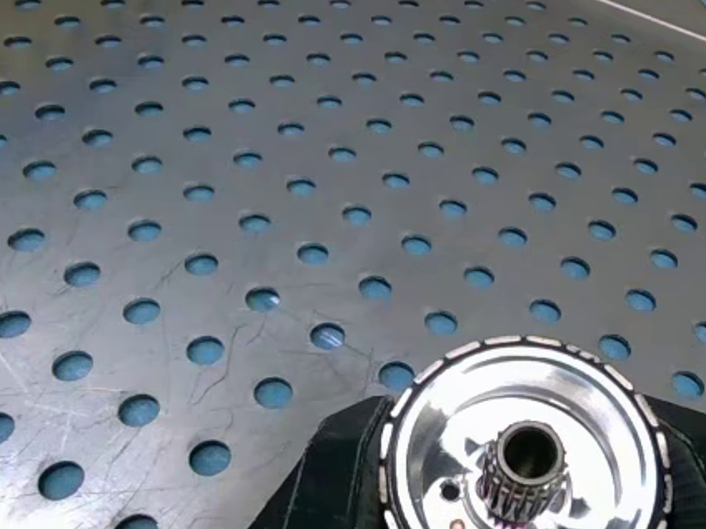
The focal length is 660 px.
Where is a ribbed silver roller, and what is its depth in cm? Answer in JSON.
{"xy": [525, 484], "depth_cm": 7.5}
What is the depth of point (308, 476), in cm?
7.7
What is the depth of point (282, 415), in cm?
10.9
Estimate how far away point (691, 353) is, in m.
0.127
